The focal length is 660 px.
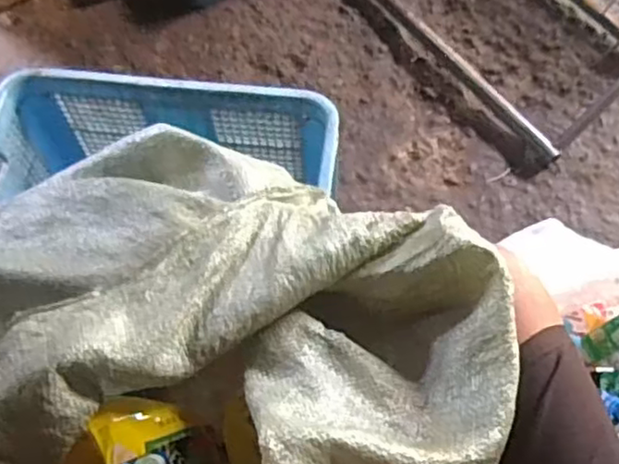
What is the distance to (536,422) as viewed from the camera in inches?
19.57

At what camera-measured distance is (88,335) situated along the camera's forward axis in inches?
19.05

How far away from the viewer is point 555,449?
0.485 m

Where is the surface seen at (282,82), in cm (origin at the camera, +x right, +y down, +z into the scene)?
(-5.3, -30.1, 143.2)

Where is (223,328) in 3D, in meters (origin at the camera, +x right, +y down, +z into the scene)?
(-0.068, 0.079, 0.518)

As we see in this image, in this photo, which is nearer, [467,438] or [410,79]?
[467,438]

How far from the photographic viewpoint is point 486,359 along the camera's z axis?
1.652 ft

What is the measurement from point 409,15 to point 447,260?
102.6 centimetres

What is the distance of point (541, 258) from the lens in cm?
102.0

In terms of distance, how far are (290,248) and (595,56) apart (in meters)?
1.120

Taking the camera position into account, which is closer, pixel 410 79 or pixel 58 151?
pixel 58 151

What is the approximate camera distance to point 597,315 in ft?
3.133

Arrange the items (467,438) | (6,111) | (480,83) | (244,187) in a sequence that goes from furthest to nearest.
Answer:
(480,83) → (6,111) → (244,187) → (467,438)

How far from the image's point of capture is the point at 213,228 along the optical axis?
1.931 feet

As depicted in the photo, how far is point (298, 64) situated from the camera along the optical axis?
145.4 centimetres

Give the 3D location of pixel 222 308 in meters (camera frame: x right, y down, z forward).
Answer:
(-0.069, 0.064, 0.528)

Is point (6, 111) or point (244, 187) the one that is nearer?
point (244, 187)

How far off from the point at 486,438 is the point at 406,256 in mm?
164

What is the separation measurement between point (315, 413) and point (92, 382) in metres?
0.177

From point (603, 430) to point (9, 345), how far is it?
0.467 m

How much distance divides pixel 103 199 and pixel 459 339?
35.0cm

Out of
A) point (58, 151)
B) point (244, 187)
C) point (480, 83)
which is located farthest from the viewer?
point (480, 83)

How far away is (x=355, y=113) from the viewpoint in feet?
4.572
